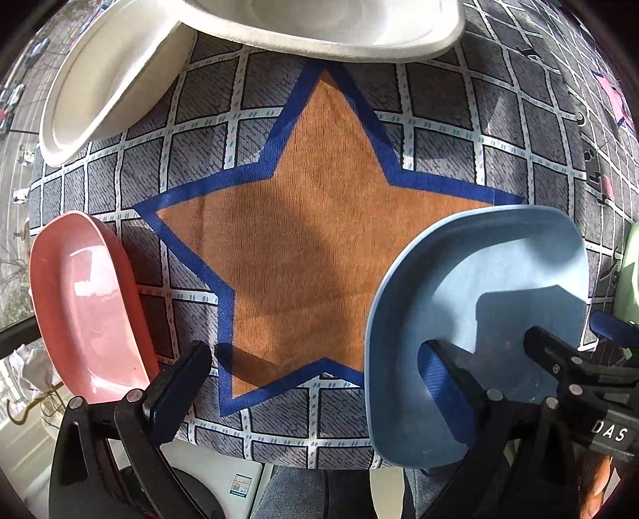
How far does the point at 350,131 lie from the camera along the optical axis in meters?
0.10

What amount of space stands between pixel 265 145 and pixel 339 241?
5.5 cm

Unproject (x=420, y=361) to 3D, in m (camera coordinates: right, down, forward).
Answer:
(0.051, 0.043, 0.104)

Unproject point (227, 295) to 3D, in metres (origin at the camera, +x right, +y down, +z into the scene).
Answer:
(-0.041, 0.011, 0.112)

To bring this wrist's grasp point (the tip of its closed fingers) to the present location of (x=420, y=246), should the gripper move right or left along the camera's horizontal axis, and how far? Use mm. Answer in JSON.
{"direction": "right", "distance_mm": 44}

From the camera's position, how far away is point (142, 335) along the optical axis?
103 mm

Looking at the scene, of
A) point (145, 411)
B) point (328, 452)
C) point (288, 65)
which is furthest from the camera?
point (328, 452)

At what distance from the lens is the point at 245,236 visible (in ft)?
0.35

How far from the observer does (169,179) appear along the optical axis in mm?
105

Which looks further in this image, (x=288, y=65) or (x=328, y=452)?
(x=328, y=452)

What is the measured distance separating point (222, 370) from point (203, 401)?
0.03 meters

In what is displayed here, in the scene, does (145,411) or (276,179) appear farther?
(276,179)

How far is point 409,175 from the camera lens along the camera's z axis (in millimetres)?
96

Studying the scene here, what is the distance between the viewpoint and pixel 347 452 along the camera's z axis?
12.2 centimetres

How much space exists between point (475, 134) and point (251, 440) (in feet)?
0.71

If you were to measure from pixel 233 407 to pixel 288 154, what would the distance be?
0.450ft

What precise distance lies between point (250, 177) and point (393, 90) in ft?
0.26

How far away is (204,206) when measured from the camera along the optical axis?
106 mm

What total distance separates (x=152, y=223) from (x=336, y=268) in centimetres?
10.0

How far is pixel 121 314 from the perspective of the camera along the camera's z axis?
0.400 feet

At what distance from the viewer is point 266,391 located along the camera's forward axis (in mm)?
119

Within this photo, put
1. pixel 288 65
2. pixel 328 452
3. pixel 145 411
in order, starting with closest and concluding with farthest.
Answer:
pixel 145 411, pixel 288 65, pixel 328 452

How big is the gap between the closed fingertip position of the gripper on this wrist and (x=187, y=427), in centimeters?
11.7

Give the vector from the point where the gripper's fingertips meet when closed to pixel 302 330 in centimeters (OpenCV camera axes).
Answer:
(-0.5, -0.7, -1.9)

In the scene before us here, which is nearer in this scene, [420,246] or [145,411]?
[145,411]

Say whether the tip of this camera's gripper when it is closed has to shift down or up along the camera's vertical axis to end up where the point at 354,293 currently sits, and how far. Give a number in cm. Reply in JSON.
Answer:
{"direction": "up", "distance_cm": 2.5}

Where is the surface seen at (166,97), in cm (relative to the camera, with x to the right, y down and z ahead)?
(-8.6, -10.2, 9.7)
